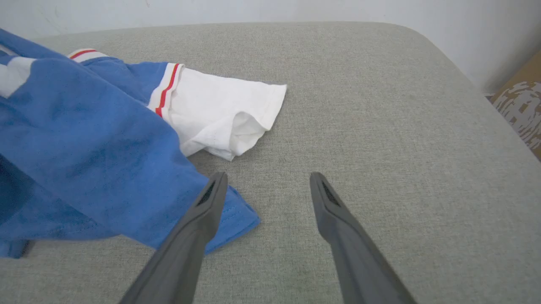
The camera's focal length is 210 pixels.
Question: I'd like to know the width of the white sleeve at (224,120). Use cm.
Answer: 10.2 cm.

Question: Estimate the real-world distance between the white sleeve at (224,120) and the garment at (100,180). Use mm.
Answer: 91 mm.

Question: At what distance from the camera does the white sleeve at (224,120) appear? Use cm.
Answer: 16.3 cm.

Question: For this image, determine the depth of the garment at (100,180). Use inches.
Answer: 5.2 in.

